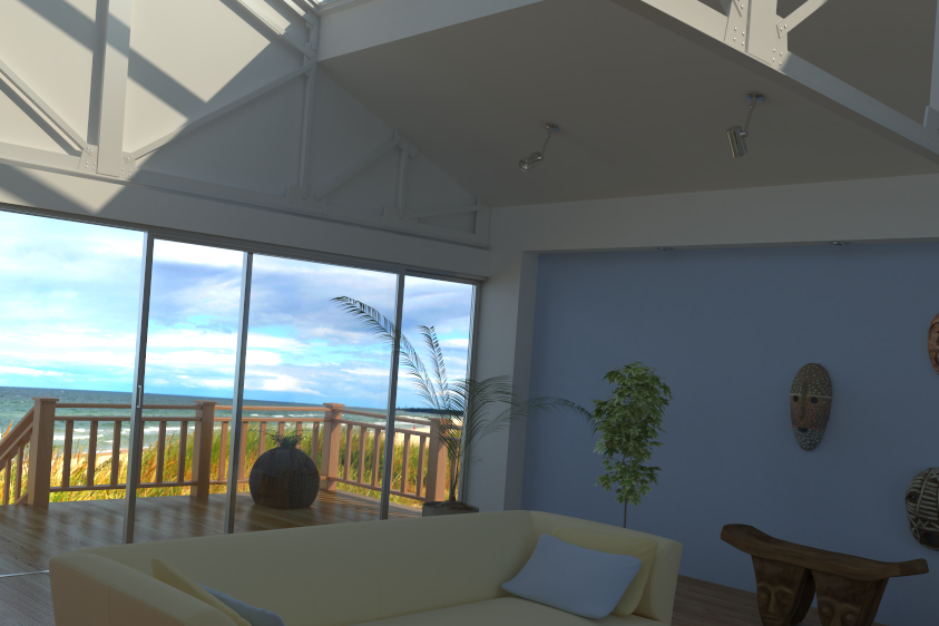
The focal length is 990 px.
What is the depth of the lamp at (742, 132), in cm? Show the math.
Edges: (753, 92), (732, 156)
Real size ≈ 36.5 cm
Apparent size = √((753 − 732)² + (156 − 92)²) = 67 px
Depth = focal length × real size ÷ apparent size = 990 × 36.5 ÷ 67 = 539.3 cm
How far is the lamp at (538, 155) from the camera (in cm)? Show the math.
Edges: (555, 123), (523, 171)
Real size ≈ 36.6 cm
Apparent size = √((555 − 523)² + (171 − 123)²) = 58 px
Depth = focal length × real size ÷ apparent size = 990 × 36.6 ÷ 58 = 624.7 cm
